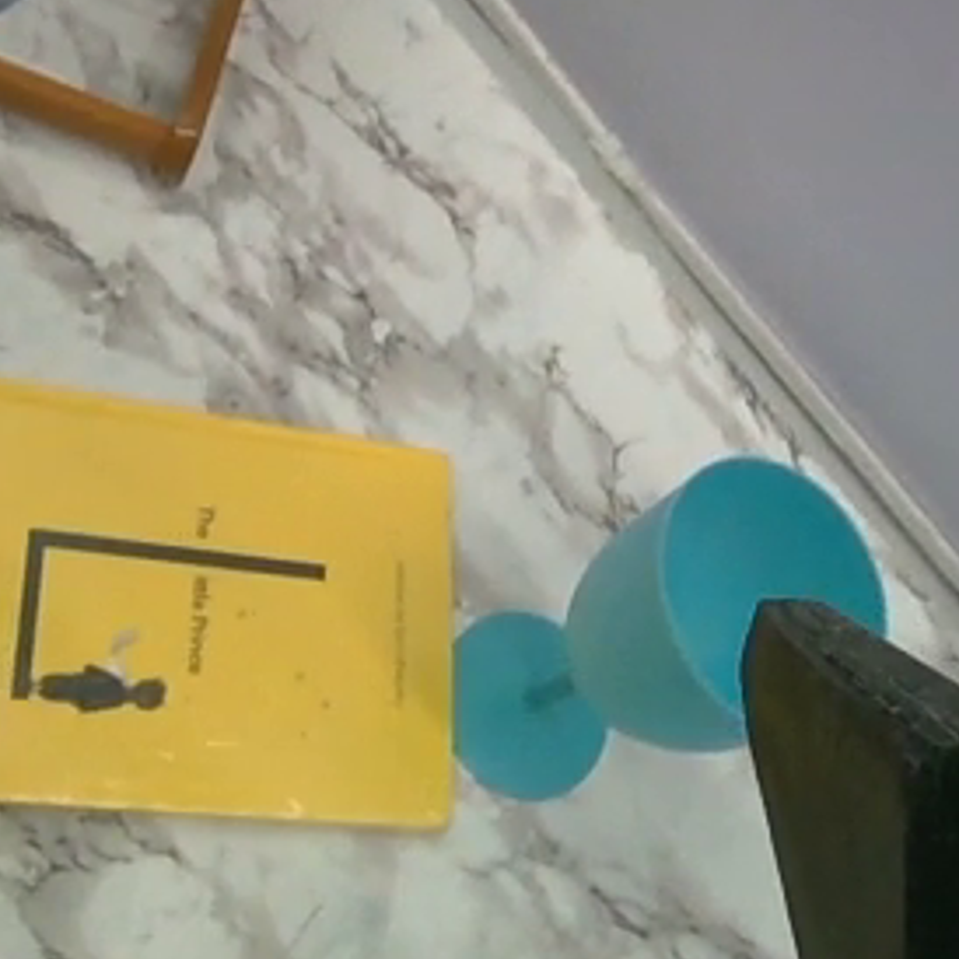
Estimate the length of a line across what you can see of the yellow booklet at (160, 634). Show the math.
Physical size ≈ 14.5 cm
Opposite edges: (132, 807), (197, 413)
Size in pixels = √((197 − 132)² + (807 − 413)²) = 399 px
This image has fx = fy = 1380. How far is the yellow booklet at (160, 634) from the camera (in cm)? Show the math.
Depth = focal length × physical size / size in pixels = 1380 × 14.5 / 399 = 50.2 cm
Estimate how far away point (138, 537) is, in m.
0.493
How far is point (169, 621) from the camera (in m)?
0.487
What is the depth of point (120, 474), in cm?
49.9
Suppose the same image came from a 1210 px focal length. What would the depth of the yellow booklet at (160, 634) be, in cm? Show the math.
Depth = focal length × physical size / size in pixels = 1210 × 14.5 / 399 = 44.0 cm
